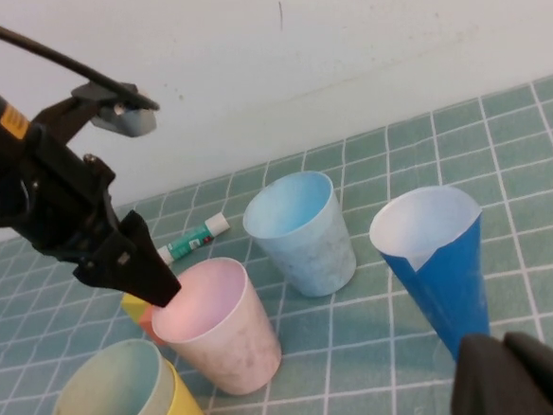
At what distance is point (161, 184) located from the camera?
759mm

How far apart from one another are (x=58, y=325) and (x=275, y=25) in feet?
1.328

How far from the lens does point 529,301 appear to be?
1.335 feet

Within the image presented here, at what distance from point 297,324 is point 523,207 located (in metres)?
0.209

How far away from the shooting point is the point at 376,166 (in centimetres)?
60.7

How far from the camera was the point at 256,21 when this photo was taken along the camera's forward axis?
590mm

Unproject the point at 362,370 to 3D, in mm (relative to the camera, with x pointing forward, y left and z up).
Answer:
(419, -63, -120)

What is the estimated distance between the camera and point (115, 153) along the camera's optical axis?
733 millimetres

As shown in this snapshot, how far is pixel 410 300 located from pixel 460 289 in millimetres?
130

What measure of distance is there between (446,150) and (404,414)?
28.9 centimetres

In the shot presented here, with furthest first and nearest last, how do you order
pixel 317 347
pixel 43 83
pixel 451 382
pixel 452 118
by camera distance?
pixel 43 83 > pixel 452 118 > pixel 317 347 > pixel 451 382

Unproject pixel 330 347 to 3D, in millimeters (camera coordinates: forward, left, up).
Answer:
(448, -43, -110)

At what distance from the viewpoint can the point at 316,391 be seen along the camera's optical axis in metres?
0.422

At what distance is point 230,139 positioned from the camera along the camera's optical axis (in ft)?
2.284

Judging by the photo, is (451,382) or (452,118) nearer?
(451,382)

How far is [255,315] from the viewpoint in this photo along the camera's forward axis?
16.36 inches

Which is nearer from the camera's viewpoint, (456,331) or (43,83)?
(456,331)

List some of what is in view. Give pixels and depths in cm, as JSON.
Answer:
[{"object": "glue stick", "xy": [191, 240], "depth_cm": 63.1}, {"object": "dark blue cup", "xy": [438, 264], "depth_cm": 30.1}]
